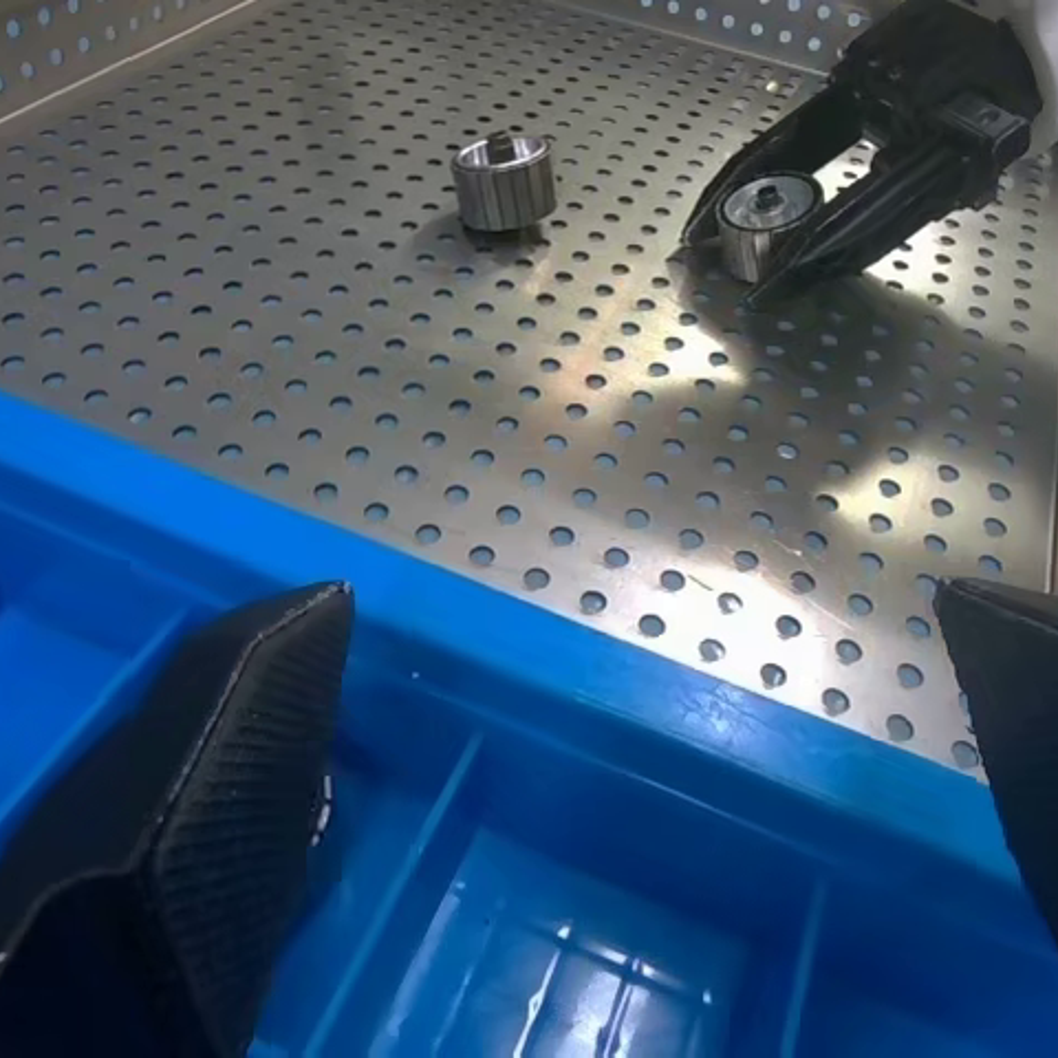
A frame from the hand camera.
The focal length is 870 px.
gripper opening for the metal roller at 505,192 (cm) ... 3.4
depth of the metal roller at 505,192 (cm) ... 28.8
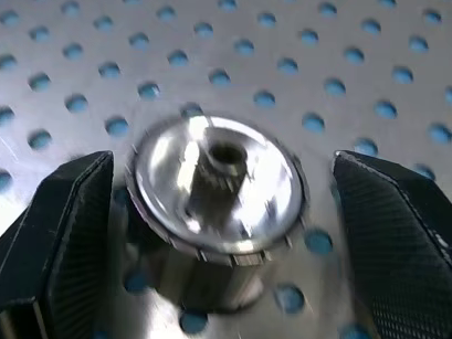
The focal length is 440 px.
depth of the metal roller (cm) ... 8.4
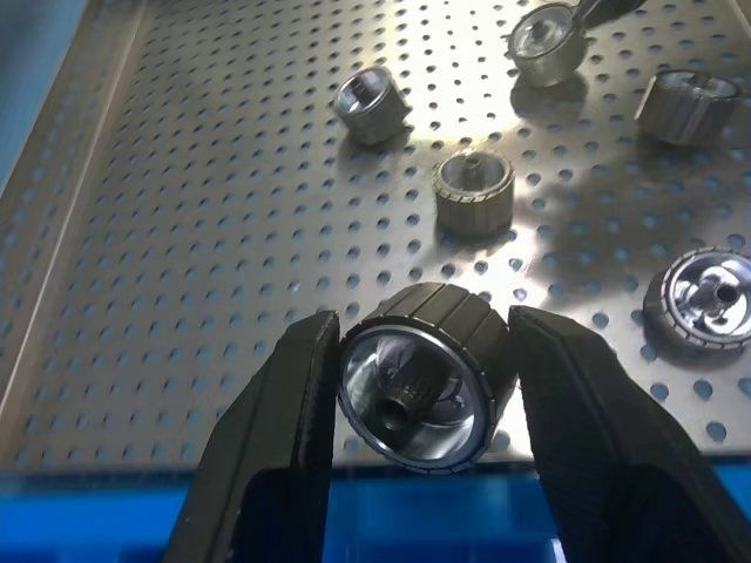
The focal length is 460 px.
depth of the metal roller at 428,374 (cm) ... 9.1
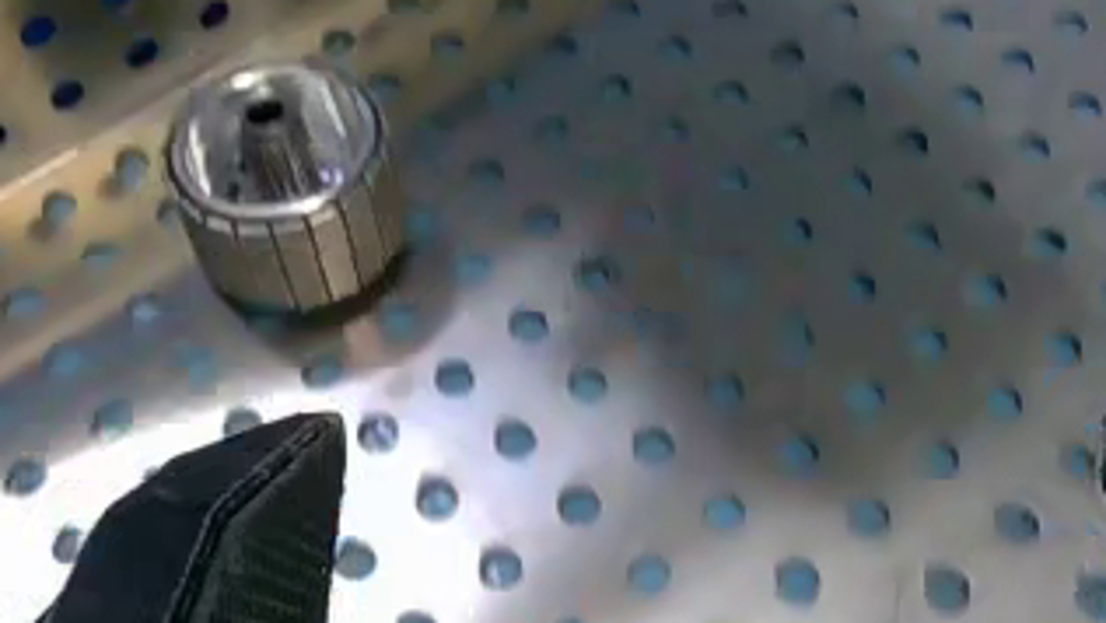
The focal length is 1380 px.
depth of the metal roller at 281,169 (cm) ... 21.1
